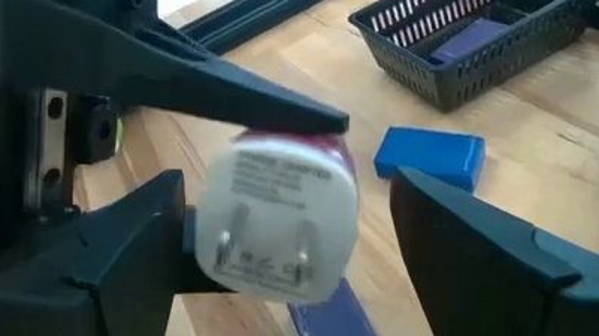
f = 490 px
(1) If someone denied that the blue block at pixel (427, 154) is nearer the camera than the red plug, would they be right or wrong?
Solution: Right
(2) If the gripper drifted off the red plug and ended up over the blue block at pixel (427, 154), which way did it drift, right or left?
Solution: Right
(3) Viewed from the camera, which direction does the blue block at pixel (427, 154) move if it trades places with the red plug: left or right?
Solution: Left
